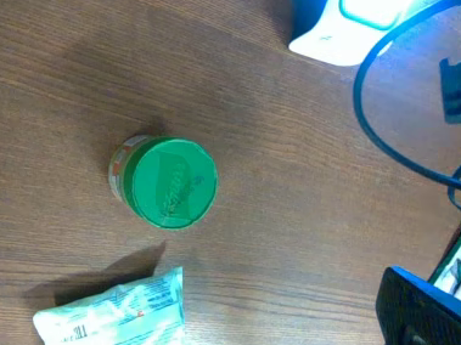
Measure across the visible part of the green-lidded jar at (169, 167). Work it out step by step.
Actual span ≈ 6.3 cm
Edge pixels: (138, 215), (188, 140)
Span in the image = √((188 − 138)² + (215 − 140)²) = 90 px
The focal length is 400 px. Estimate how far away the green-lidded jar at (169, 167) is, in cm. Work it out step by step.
Depth = focal length × actual span ÷ span in the image = 400 × 6.3 ÷ 90 = 28.0 cm
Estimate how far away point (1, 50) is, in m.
0.306
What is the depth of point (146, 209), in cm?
27.5
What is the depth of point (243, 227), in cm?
40.3
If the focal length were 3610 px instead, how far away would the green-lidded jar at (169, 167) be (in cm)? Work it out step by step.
Depth = focal length × actual span ÷ span in the image = 3610 × 6.3 ÷ 90 = 252.7 cm
